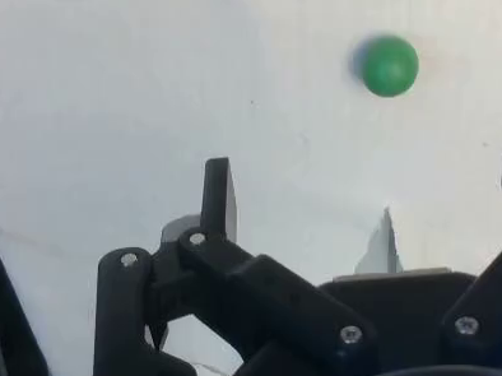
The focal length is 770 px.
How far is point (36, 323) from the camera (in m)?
0.827
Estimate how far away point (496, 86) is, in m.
0.610
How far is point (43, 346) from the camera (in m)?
0.854
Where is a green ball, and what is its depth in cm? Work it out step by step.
Pixel: (391, 60)
Endpoints: (390, 36), (390, 96)
Span in the image = 96 - 36 = 60 px
Real span ~ 4.2 cm
Depth = focal length * real span / span in the image = 770 * 4.2 / 60 = 53.9 cm
